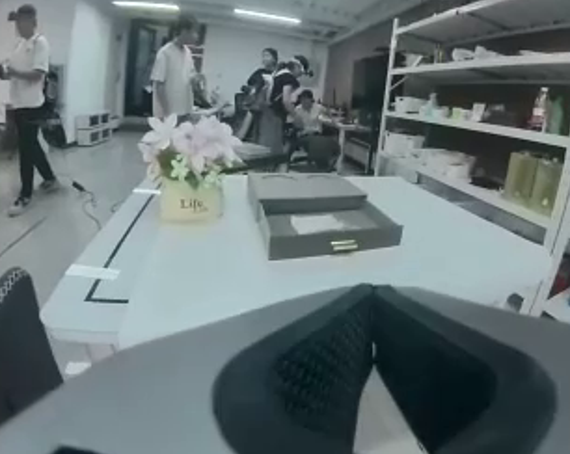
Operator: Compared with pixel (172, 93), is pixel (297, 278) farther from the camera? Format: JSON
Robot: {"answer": false}
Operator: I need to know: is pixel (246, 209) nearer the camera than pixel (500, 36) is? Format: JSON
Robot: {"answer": true}
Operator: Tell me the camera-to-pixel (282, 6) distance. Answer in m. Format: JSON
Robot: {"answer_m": 4.27}
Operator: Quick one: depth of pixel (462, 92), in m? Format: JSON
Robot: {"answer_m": 2.10}
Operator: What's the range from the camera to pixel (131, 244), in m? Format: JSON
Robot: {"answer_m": 0.46}
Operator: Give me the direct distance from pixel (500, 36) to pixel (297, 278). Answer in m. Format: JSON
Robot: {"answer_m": 2.66}
